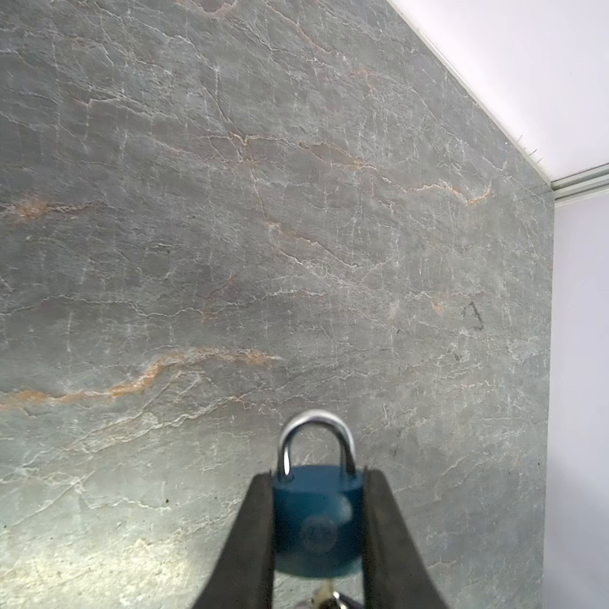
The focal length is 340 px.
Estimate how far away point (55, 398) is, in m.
0.196
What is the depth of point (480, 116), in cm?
49.9
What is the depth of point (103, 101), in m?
0.222
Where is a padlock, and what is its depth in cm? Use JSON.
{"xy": [319, 493], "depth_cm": 8.1}
